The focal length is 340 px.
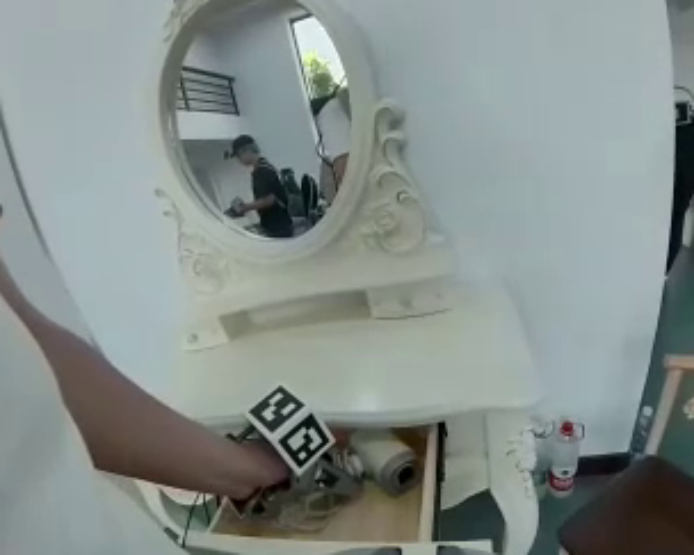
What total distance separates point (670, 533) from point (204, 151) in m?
1.37

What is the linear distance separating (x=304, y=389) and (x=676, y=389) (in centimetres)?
72.5

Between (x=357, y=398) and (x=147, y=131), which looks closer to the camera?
(x=357, y=398)

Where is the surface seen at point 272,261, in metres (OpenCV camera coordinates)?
(-0.186, -0.043, 0.905)

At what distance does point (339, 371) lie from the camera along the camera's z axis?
0.61m

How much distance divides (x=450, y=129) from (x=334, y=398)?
0.60 meters

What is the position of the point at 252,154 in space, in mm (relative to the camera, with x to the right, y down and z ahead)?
(-234, -307, 888)

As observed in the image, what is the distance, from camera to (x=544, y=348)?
804mm

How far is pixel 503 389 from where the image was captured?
1.396 feet

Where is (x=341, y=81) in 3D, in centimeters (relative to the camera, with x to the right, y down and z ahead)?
(-2.3, -42.2, 75.0)

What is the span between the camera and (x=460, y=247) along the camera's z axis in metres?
0.80

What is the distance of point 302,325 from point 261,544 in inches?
22.02

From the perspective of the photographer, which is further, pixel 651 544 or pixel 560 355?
pixel 560 355

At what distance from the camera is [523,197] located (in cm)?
72.5

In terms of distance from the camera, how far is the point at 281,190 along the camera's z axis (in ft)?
2.94

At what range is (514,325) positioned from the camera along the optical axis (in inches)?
22.87

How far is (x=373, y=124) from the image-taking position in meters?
0.74

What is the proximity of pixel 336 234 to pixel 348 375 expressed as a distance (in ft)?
1.21

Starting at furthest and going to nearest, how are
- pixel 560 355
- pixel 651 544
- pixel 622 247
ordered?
1. pixel 560 355
2. pixel 622 247
3. pixel 651 544

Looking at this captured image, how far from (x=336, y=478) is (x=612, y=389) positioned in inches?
33.99

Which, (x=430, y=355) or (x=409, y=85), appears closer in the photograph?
(x=430, y=355)

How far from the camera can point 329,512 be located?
1.483 ft

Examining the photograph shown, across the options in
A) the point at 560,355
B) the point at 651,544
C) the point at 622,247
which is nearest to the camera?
the point at 651,544
